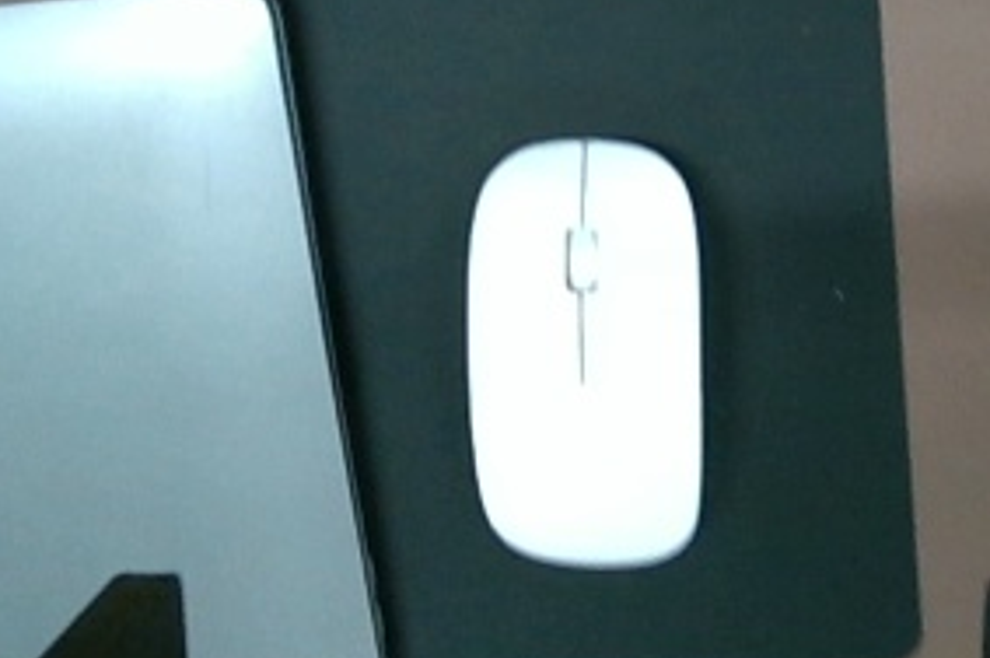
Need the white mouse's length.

Around 11.0 centimetres.

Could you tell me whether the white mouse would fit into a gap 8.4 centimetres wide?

Yes.

